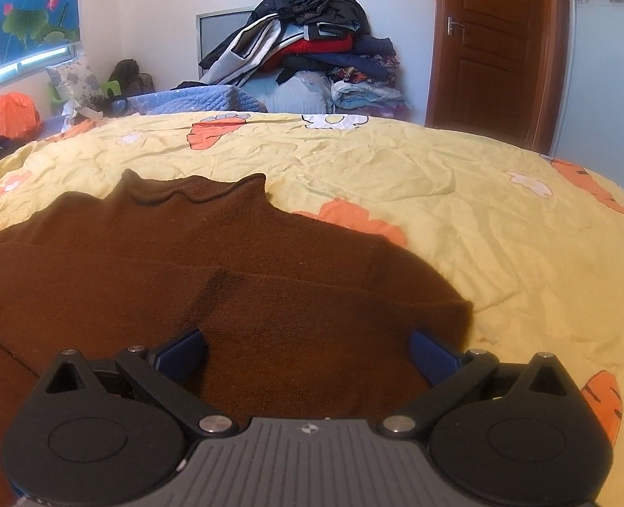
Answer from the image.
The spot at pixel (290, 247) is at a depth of 19.9 centimeters.
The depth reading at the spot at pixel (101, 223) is 22.8 centimeters.
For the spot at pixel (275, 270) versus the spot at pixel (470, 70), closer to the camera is the spot at pixel (275, 270).
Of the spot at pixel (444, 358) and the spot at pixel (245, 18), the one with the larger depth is the spot at pixel (245, 18).
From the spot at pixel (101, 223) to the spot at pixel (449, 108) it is 230.2 centimeters.
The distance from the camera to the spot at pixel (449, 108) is 192.5 centimeters.
